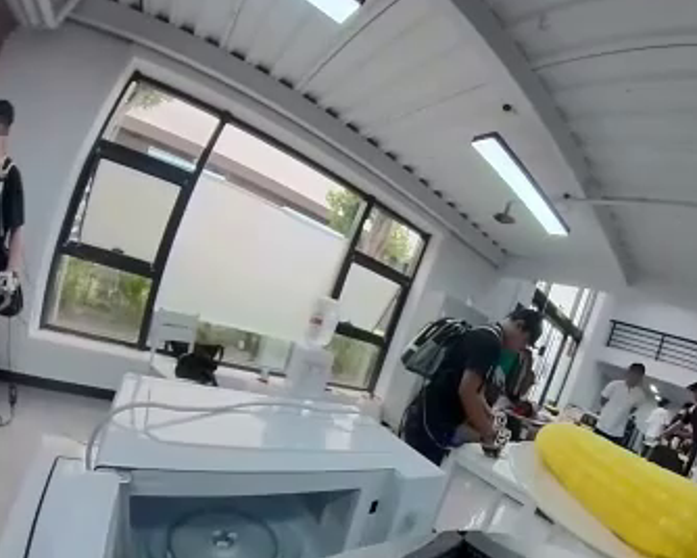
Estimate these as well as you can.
- point [395, 492] z-depth (m): 0.37
- point [353, 189] z distance from camera (m): 3.76
- distance between the turntable at [220, 540] and point [420, 166] (m): 3.49
